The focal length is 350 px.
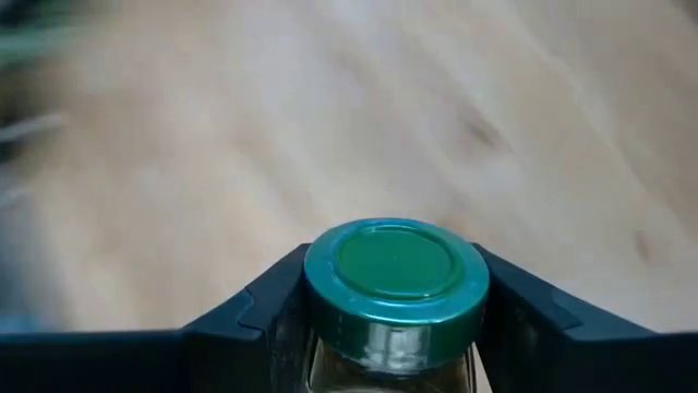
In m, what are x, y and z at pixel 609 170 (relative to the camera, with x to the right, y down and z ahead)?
(0.137, -0.015, 0.190)

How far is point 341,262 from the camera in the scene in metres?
0.088

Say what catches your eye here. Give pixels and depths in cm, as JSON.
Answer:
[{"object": "green lid", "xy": [395, 268], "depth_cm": 8.7}]

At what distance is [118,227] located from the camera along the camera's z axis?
0.949 feet

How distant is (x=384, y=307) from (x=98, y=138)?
0.323 m

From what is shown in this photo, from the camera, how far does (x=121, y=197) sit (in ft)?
0.947

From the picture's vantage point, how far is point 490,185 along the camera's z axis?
8.15 inches

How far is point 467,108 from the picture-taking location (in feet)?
0.693

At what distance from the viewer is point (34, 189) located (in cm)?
31.9

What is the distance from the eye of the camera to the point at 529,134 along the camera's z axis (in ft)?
0.660

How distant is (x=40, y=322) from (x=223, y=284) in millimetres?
198

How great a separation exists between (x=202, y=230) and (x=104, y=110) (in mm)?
142

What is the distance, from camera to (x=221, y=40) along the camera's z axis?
0.861ft

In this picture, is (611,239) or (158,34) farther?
(158,34)

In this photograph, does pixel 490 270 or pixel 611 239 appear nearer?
pixel 490 270

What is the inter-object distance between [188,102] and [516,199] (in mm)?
243

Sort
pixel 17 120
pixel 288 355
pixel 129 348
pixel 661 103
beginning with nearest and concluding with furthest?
pixel 129 348 < pixel 288 355 < pixel 661 103 < pixel 17 120

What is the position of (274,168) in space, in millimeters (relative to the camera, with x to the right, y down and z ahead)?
(-57, -20, 248)
